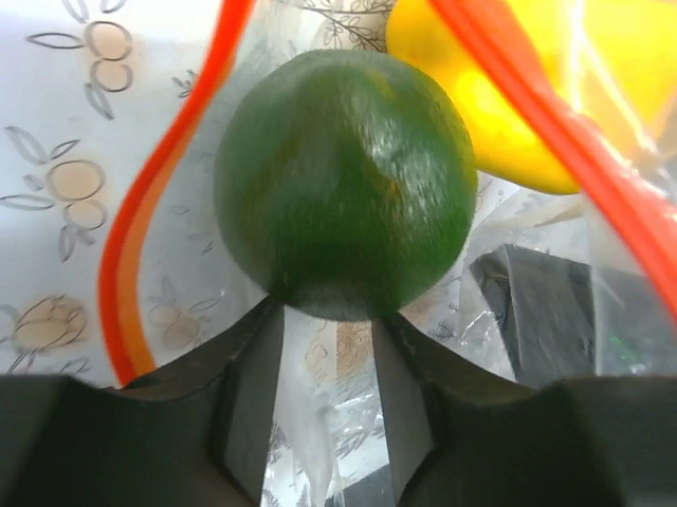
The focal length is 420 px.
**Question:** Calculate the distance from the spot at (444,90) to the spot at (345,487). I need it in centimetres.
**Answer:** roughly 22.5 centimetres

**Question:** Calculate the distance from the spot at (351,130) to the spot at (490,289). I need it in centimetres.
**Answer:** roughly 12.3 centimetres

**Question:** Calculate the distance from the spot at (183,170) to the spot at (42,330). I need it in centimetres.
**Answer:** roughly 6.2 centimetres

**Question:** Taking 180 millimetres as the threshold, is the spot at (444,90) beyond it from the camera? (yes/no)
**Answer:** no

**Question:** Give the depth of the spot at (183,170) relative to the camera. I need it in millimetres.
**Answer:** roughly 125 millimetres

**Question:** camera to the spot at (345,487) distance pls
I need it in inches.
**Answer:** roughly 9.6 inches

